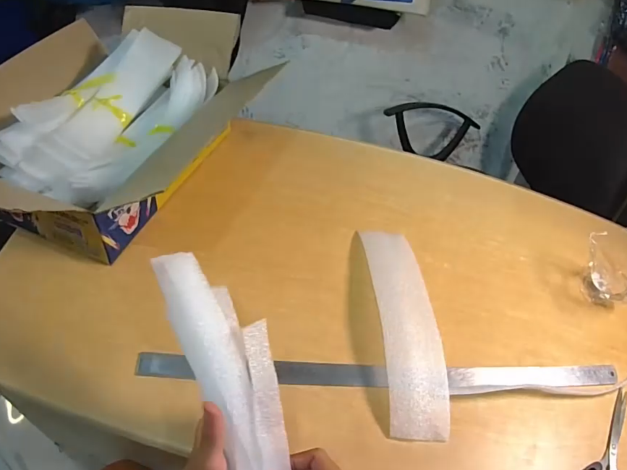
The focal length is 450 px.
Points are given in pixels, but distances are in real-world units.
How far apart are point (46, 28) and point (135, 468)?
1643 millimetres

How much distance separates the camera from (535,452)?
430 mm

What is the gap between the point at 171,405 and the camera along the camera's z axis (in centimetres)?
41.9

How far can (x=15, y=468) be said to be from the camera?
3.176ft

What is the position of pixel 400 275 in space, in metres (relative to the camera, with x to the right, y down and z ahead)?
(0.109, 0.048, 0.548)

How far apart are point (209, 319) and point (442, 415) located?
0.271 metres

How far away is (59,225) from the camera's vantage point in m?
0.516

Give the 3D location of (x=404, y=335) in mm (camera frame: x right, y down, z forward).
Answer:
(103, 108, 481)

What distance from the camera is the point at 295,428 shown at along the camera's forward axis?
416 millimetres

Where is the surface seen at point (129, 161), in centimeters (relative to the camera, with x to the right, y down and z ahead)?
(-25.4, -11.1, 58.8)

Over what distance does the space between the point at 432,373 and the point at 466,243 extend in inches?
10.20

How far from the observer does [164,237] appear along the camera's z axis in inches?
23.07

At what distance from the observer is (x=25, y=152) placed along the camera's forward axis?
50.7 centimetres

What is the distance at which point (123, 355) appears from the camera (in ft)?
1.481

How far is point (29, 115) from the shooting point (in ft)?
1.614
